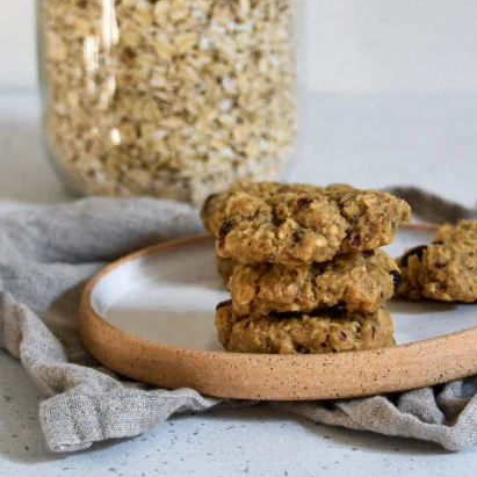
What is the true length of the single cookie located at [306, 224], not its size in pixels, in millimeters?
about 71 mm
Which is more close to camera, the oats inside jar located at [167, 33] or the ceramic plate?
the ceramic plate
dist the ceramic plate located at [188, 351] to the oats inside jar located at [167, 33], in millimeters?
about 201 mm
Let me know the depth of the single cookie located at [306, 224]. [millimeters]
about 659 mm
